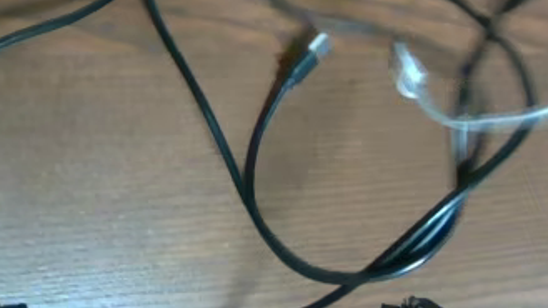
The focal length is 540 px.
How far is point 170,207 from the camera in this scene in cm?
27.9

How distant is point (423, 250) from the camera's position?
35.1 cm

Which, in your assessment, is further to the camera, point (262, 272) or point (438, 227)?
point (438, 227)

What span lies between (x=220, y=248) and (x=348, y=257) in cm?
8.1

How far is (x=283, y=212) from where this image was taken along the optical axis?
30.9 centimetres

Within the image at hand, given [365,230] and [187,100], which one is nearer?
[187,100]

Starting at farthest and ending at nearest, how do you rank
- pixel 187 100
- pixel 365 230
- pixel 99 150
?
pixel 365 230 → pixel 187 100 → pixel 99 150

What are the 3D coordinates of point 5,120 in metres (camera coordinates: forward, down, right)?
(0.243, -0.016, -0.128)

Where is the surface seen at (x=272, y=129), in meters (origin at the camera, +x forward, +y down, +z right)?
(0.305, -0.014, -0.002)

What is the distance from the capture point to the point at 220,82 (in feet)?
0.956

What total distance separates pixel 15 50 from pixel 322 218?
0.189 metres

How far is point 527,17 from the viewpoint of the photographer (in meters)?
0.391

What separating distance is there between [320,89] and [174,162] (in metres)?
0.097

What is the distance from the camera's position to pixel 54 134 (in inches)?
9.96

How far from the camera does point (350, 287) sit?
1.077 feet

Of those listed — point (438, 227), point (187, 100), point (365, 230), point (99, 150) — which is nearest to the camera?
point (99, 150)

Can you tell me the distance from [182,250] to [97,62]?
0.107 meters

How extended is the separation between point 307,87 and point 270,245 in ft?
0.302

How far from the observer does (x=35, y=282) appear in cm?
25.0

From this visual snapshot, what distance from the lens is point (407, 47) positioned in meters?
0.346

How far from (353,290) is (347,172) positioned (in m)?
0.070

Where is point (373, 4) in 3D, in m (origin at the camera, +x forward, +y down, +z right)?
(0.335, -0.091, 0.059)

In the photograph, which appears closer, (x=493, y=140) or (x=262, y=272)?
(x=262, y=272)
